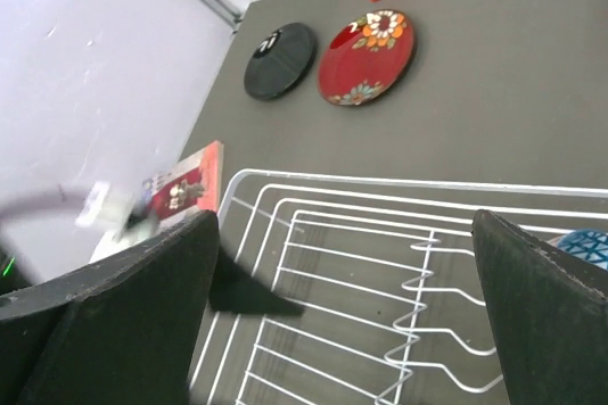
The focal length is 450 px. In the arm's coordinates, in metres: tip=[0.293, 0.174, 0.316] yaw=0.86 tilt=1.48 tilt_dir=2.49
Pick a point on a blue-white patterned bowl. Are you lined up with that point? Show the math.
Blue-white patterned bowl: pixel (590, 245)
Spot straight below the gripper: (548, 356)
Gap right in the image ~ 0.058 m
Gap up in the image ~ 0.055 m
Image right, in the arm's axes = (cos(yaw), sin(yaw)) = (cos(0.86), sin(0.86)) = (0.652, 0.758)
Image up, in the arm's axes = (-sin(yaw), cos(yaw)) = (-0.758, 0.652)
Move = gap right * image right + gap up * image up = 0.058 * (0.652, 0.758) + 0.055 * (-0.758, 0.652) = (-0.004, 0.080) m
Target = tip + move = (0.293, 0.174) + (-0.004, 0.080) = (0.289, 0.254) m
Distance to move = sqrt((-0.004)**2 + 0.080**2) = 0.080 m
Lined up (within 0.02 m)? 0.080 >= 0.02, so no
